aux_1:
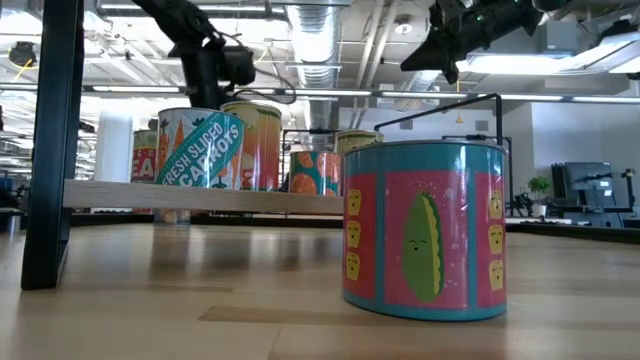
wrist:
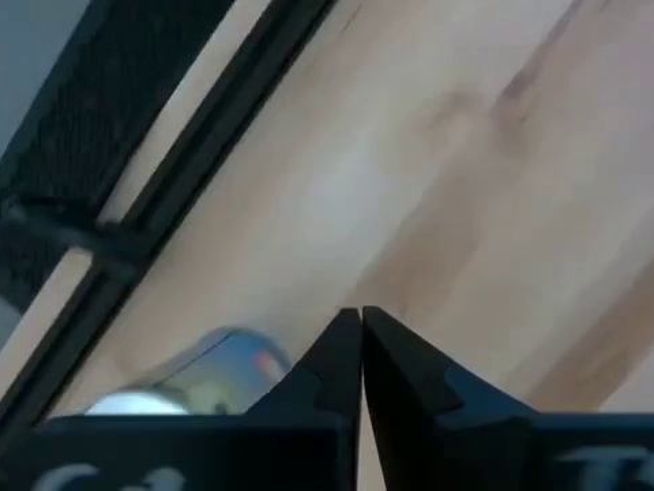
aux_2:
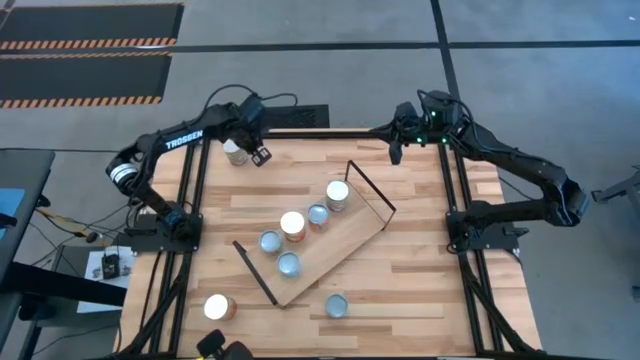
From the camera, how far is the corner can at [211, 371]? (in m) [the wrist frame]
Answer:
0.188
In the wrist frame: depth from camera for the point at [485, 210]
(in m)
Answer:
0.220
